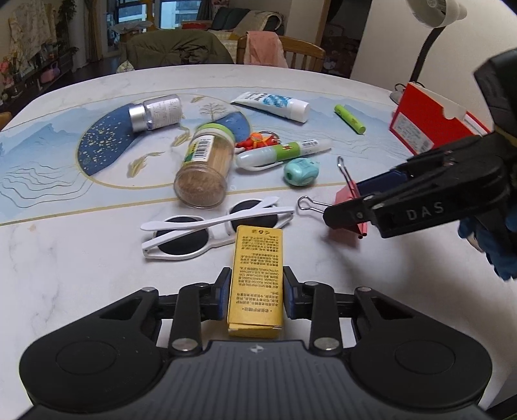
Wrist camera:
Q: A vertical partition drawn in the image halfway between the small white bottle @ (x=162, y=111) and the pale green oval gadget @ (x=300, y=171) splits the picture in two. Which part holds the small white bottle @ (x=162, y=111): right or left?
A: left
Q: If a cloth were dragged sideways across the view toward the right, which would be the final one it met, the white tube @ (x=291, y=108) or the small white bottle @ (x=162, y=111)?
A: the white tube
